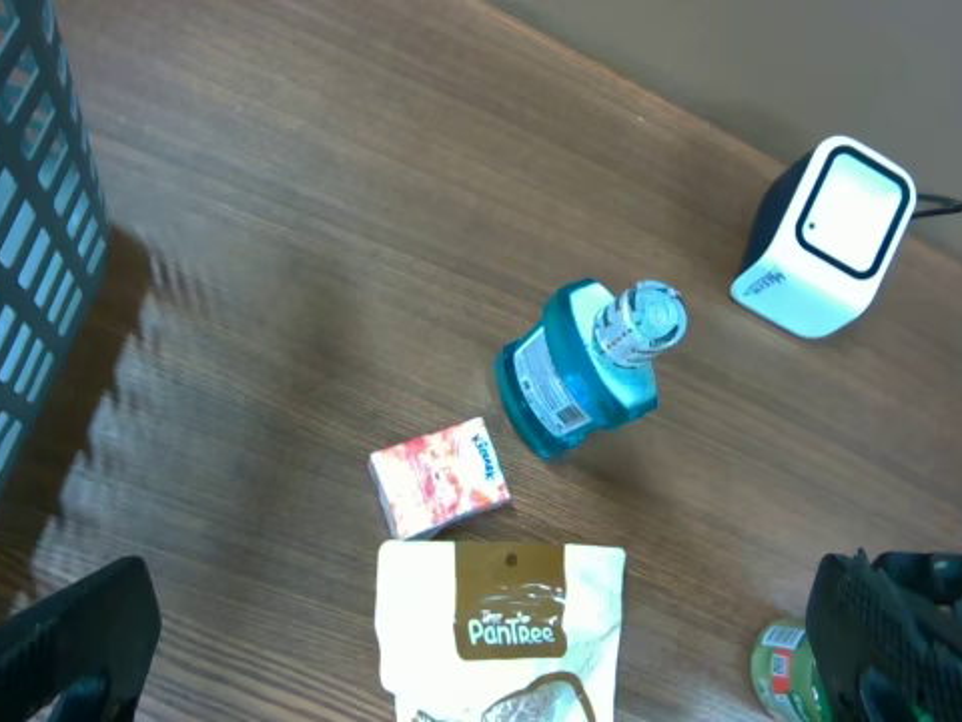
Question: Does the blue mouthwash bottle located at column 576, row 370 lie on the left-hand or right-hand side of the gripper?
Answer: right

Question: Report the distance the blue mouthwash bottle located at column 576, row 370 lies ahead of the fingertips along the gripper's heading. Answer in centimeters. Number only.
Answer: 21.5

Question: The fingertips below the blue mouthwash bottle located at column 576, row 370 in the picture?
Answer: yes

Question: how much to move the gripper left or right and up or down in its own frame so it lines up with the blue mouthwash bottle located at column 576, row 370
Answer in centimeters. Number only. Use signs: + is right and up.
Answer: [4.4, -7.2]

